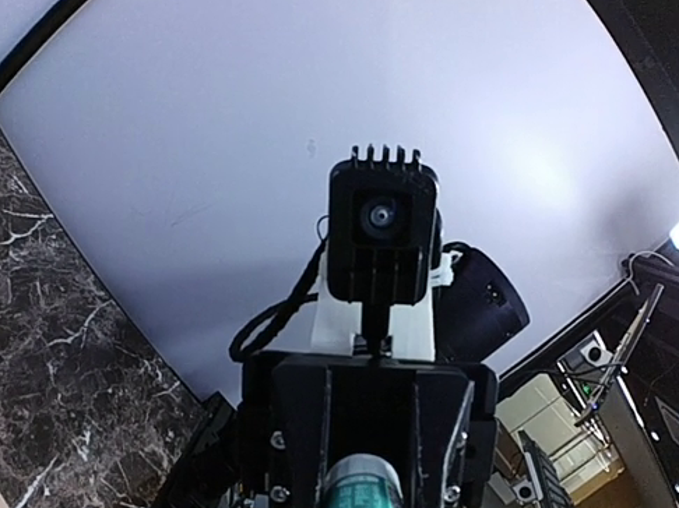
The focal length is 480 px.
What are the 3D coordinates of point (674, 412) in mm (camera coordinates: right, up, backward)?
(3625, -1674, -4111)

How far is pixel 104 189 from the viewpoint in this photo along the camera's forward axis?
75.7cm

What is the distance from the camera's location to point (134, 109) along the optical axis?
742 millimetres

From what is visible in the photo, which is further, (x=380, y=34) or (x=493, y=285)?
(x=380, y=34)

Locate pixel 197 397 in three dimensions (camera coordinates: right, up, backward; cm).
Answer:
(-25.0, -24.7, -78.9)

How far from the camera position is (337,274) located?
172 millimetres

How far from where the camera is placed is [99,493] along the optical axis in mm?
423

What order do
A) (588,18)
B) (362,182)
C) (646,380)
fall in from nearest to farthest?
(362,182) → (588,18) → (646,380)

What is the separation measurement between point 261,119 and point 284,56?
109 mm

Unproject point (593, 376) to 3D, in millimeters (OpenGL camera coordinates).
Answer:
(442, -209, -736)

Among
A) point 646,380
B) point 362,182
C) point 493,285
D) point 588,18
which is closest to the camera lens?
point 362,182

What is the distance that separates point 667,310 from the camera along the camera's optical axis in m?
3.49

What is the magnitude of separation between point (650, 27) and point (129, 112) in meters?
2.45

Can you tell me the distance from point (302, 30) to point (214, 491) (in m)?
0.70

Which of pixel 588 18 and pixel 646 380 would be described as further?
pixel 646 380

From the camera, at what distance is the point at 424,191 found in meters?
0.16

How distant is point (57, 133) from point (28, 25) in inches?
8.53

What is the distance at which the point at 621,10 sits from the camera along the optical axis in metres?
1.94

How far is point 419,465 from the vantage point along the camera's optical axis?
12.0 cm

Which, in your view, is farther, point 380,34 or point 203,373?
point 203,373

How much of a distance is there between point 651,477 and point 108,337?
6.39 m

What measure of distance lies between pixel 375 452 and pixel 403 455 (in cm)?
1.1

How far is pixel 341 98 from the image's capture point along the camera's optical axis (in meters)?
0.73
